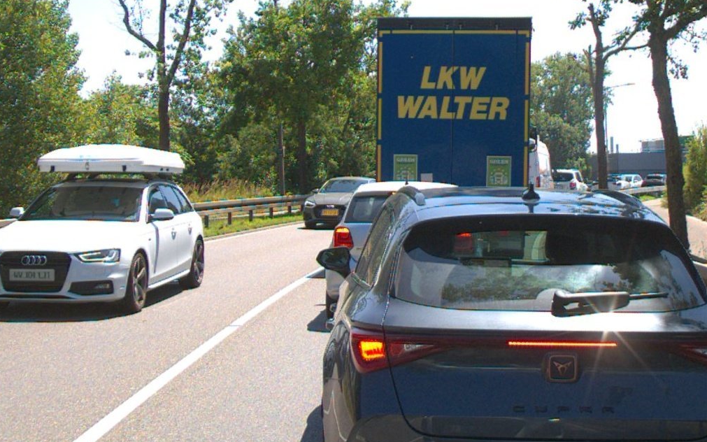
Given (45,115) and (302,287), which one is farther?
(45,115)

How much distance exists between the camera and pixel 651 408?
3842mm

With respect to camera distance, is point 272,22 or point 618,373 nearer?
point 618,373

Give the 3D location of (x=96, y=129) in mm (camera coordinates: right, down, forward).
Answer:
(-8217, -2801, 36173)

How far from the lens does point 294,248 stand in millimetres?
22999

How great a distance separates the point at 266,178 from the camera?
52.3 meters

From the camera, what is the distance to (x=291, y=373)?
9002mm

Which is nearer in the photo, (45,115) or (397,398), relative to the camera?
(397,398)

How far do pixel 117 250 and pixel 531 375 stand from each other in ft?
30.9

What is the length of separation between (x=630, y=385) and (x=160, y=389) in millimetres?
4951

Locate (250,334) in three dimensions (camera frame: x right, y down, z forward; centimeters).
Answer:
(-100, 104, 1092)

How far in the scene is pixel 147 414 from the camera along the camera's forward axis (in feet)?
24.3

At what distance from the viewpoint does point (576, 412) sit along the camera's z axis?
12.4ft

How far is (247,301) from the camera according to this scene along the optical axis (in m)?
13.7

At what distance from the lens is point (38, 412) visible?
7234mm

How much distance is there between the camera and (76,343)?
1026 cm

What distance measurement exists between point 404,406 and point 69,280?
947cm

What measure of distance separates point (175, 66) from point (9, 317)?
1686 centimetres

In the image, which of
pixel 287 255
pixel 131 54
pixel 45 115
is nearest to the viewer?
pixel 287 255

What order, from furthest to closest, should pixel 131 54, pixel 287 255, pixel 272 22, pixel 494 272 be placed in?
pixel 272 22, pixel 131 54, pixel 287 255, pixel 494 272

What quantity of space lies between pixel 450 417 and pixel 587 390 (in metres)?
0.47

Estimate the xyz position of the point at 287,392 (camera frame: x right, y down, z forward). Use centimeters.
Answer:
(-47, 116, 806)

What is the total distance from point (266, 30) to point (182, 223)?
2412cm
